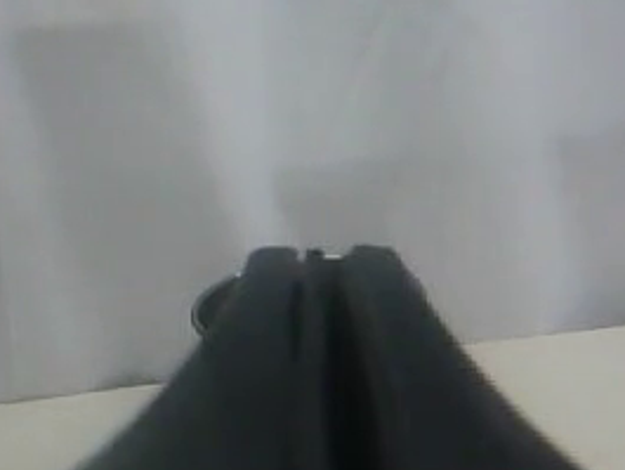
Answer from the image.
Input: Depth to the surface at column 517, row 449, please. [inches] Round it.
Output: 3 inches
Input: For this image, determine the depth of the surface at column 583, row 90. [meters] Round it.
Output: 0.70 meters
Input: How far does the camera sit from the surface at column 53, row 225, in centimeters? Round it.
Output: 70 centimeters
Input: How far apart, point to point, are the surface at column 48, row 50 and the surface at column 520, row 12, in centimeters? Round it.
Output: 28 centimeters
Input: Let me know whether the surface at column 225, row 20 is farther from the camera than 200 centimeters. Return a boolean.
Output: False
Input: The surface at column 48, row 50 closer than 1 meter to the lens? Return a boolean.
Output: True
